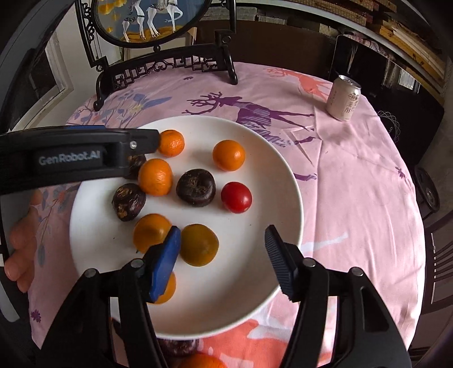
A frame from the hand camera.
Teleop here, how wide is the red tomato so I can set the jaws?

3.0 centimeters.

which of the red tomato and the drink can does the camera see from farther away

The drink can.

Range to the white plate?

13.0 centimeters.

